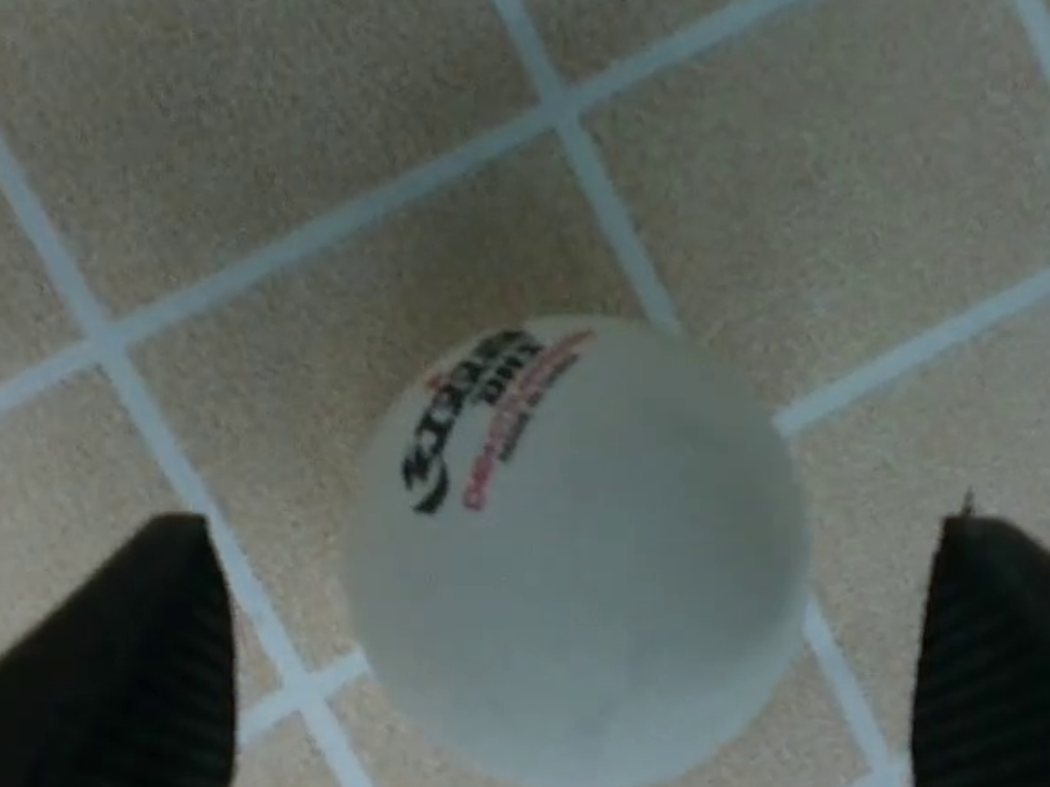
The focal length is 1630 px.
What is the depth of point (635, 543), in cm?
12.7
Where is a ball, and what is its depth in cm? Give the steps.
Location: (577, 532)
Endpoints: (346, 548), (808, 566)
Span in pixels = √((808 − 346)² + (566 − 548)²) = 462 px
True span ≈ 3.9 cm
Depth = focal length × true span / span in pixels = 1630 × 3.9 / 462 = 13.8 cm
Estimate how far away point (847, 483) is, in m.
0.17
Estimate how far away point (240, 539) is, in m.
0.16
